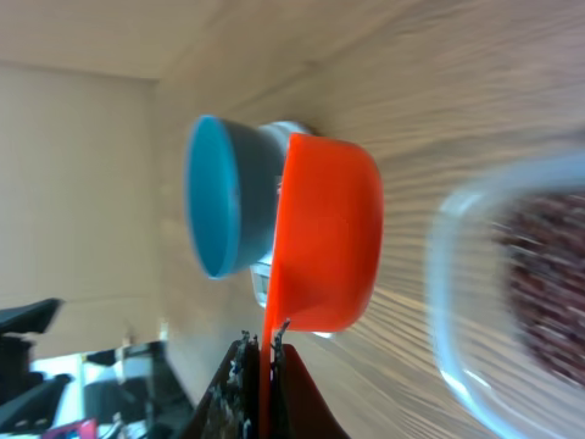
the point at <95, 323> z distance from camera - 109.4 centimetres.
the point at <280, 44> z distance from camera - 46.4 centimetres.
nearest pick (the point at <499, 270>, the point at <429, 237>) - The point at <499, 270>.
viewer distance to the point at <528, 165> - 22.7 centimetres.
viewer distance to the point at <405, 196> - 30.8 centimetres.
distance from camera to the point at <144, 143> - 111.2 centimetres.
